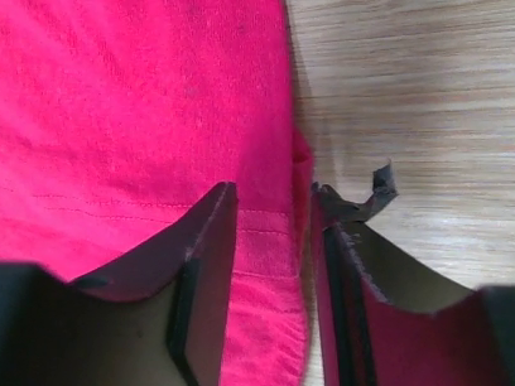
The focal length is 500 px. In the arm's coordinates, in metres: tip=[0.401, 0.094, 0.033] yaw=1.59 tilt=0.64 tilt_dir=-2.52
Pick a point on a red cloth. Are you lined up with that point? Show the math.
Red cloth: at (83, 67)
Going straight down, the gripper lands at: (289, 177)
Gap right in the image ≈ -0.076 m
Gap up in the image ≈ 0.030 m
Image right, in the arm's axes = (cos(yaw), sin(yaw)) = (cos(1.59), sin(1.59)) = (-0.019, 1.000)
Image up, in the arm's axes = (-sin(yaw), cos(yaw)) = (-1.000, -0.019)
Move = gap right × image right + gap up × image up = -0.076 × (-0.019, 1.000) + 0.030 × (-1.000, -0.019) = (-0.029, -0.077) m
Goal = tip + move = (0.401, 0.094) + (-0.029, -0.077) = (0.372, 0.017) m
Length of the move = √((-0.029)² + (-0.077)²) = 0.082 m
Lined up (within 0.02 m)? 0.082 ≥ 0.02, so no
